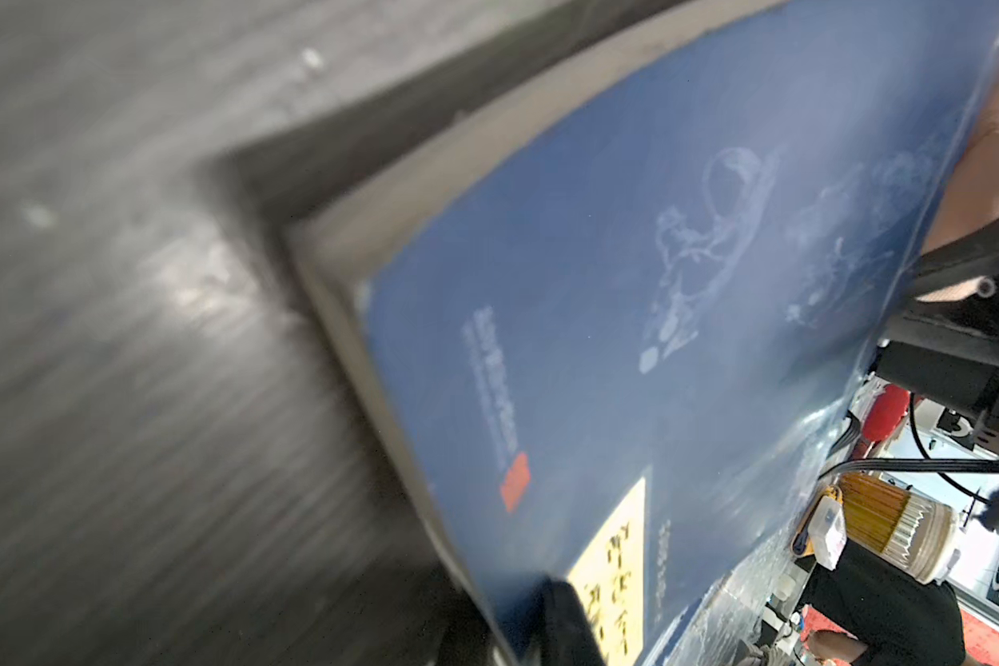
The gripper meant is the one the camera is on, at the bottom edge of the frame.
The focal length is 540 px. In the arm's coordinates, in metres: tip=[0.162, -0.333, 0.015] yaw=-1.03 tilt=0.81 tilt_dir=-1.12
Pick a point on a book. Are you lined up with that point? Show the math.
Book: pixel (650, 387)
Where the gripper would land if lowered straight down: (505, 624)
Gap right in the image ≈ 0.021 m
Gap up in the image ≈ 0.041 m
Image right, in the arm's axes = (cos(yaw), sin(yaw)) = (cos(-1.03), sin(-1.03)) = (0.515, -0.857)
Image up, in the arm's axes = (-sin(yaw), cos(yaw)) = (0.857, 0.515)
Move = gap right * image right + gap up * image up = 0.021 * (0.515, -0.857) + 0.041 * (0.857, 0.515) = (0.046, 0.003) m
New position = tip + move = (0.162, -0.333) + (0.046, 0.003) = (0.208, -0.330) m
Distance to move = sqrt(0.046^2 + 0.003^2) = 0.046 m
Lined up (within 0.02 m)? 0.046 >= 0.02, so no
